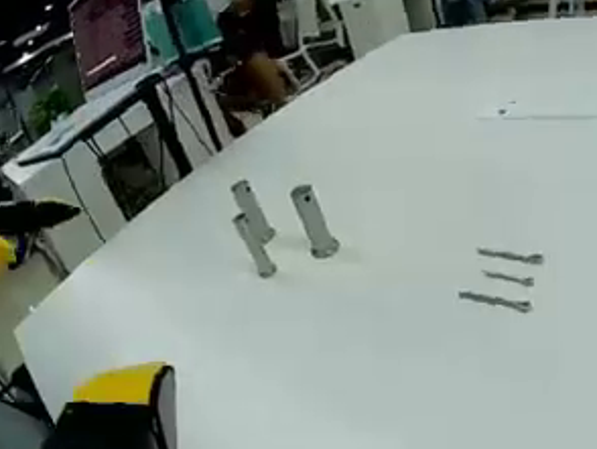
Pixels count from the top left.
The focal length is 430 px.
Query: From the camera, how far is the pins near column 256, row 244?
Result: ~36.3 cm
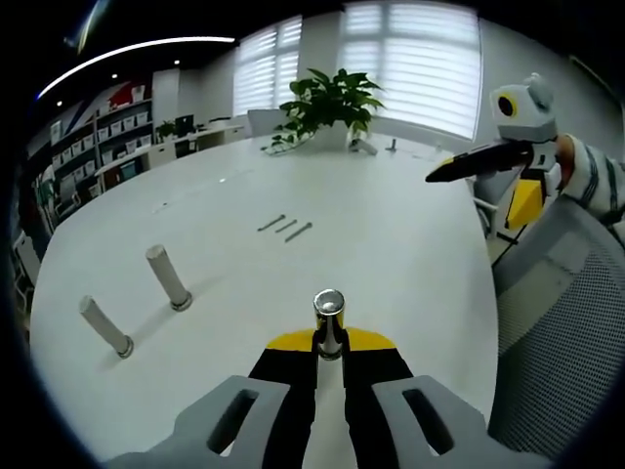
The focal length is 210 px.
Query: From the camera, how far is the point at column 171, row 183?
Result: ~45.9 cm
